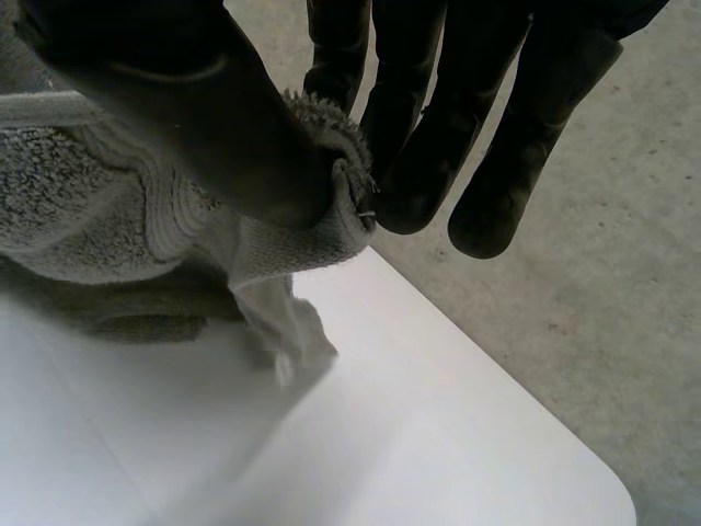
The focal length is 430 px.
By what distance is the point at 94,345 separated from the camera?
1.117 ft

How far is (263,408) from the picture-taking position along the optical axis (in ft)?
1.253

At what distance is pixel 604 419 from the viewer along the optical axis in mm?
630

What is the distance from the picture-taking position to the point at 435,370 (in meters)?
0.578

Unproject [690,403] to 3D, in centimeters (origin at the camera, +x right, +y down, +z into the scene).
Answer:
(45.9, 19.3, 57.0)

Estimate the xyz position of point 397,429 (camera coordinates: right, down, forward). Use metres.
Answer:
(0.053, 0.179, 0.454)

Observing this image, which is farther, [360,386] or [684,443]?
[684,443]

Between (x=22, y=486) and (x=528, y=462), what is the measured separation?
1.706 feet

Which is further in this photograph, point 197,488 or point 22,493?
point 197,488

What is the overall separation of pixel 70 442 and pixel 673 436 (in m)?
0.712

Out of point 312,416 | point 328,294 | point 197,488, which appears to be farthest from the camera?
point 328,294

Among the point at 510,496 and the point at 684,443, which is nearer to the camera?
the point at 510,496

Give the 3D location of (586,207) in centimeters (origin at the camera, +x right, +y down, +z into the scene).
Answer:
(33.3, -7.2, 59.5)

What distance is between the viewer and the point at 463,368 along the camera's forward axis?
0.623 metres

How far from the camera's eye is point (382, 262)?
74.6 centimetres

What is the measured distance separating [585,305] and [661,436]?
20.6cm

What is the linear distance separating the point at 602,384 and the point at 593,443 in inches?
3.85

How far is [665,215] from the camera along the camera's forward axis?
0.549m

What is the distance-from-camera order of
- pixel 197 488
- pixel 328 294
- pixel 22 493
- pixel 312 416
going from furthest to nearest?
1. pixel 328 294
2. pixel 312 416
3. pixel 197 488
4. pixel 22 493

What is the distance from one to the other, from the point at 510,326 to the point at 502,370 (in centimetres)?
7.4

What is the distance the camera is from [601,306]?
60.6 centimetres

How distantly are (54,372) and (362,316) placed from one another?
0.359 meters

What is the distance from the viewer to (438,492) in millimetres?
420
